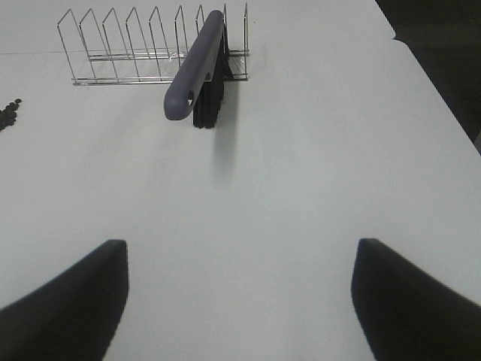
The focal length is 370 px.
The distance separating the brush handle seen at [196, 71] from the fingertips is 360 millimeters.
